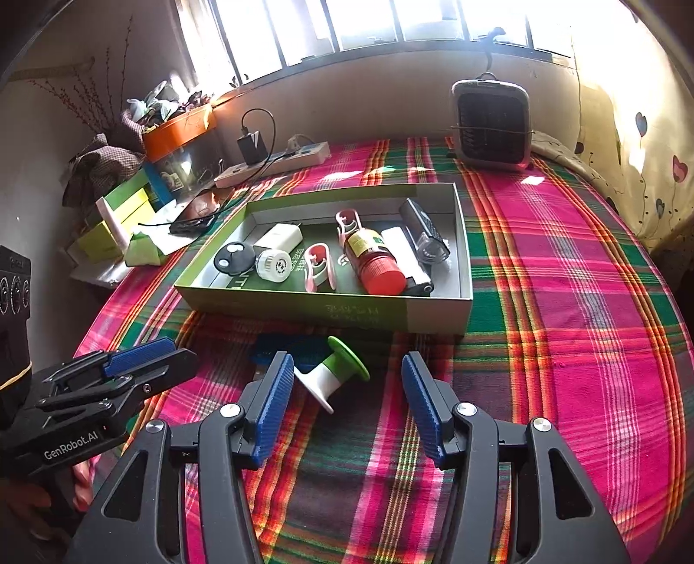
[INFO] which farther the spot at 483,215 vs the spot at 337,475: the spot at 483,215
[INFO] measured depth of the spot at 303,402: 151 mm
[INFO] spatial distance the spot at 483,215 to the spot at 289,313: 210 mm
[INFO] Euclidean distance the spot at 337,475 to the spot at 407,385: 65 mm
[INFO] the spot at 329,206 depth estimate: 276 mm
